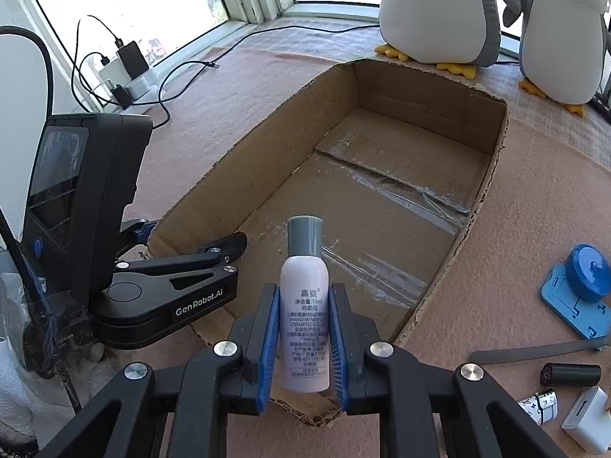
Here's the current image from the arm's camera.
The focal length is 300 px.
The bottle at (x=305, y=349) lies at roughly 10.3 cm from the camera.
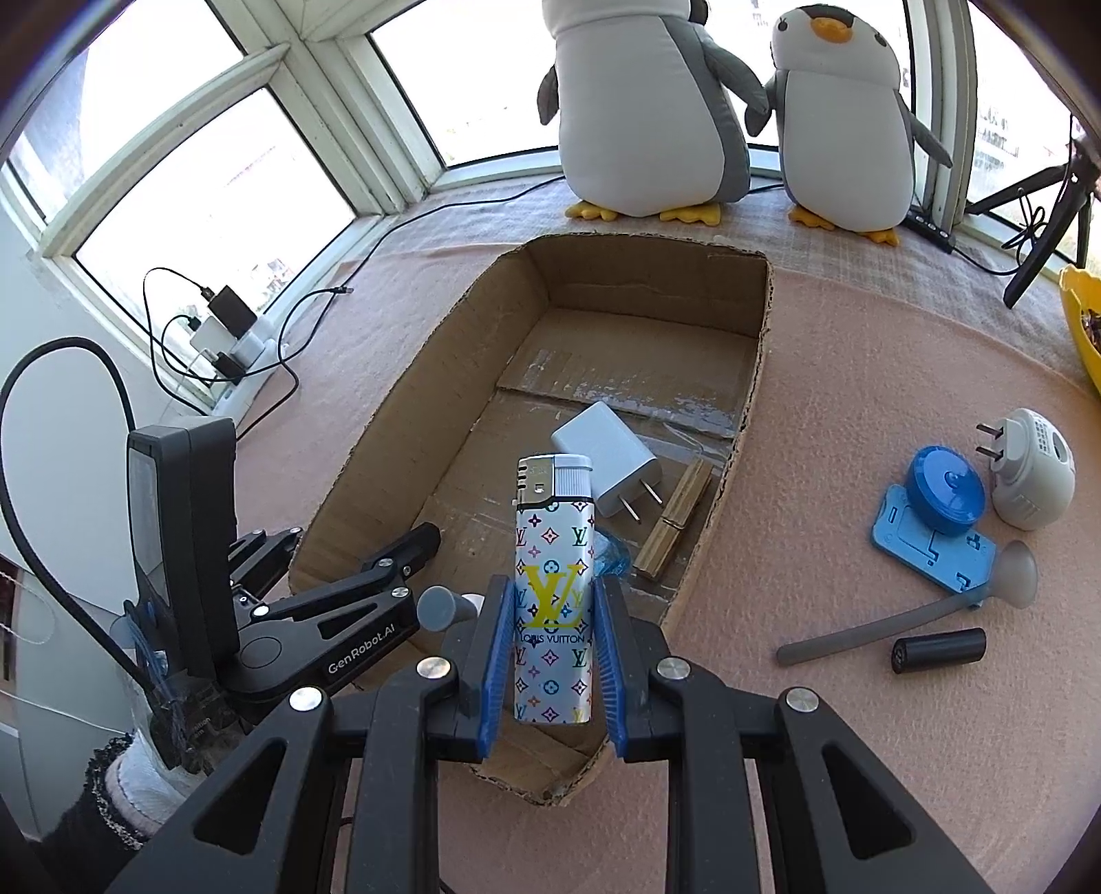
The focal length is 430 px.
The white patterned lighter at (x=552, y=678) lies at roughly 11.1 cm from the camera.
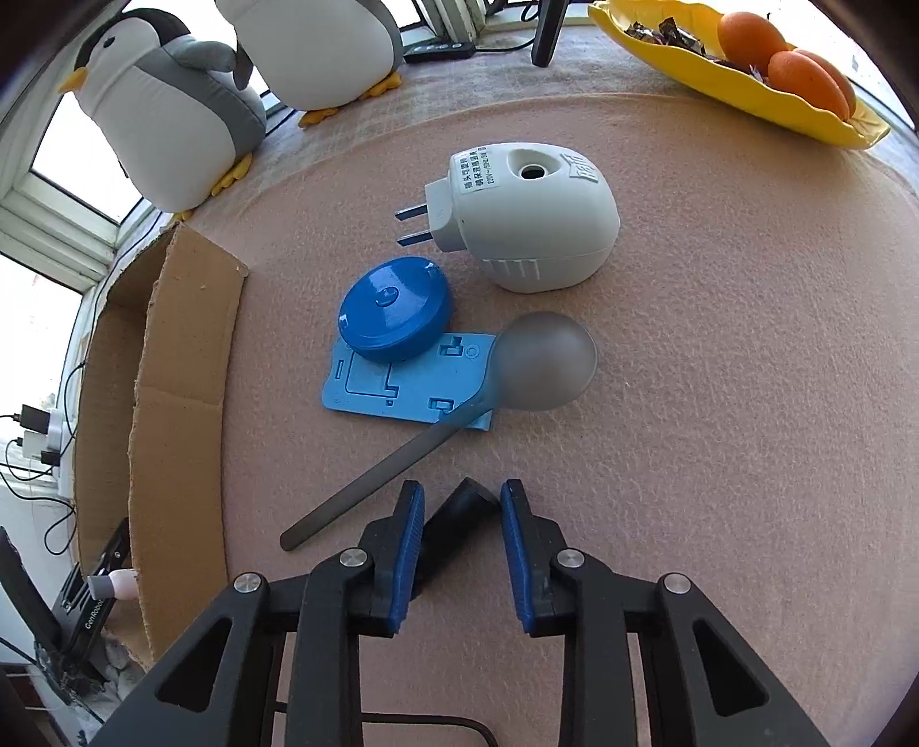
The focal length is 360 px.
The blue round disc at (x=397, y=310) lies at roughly 13.5 cm from the camera.
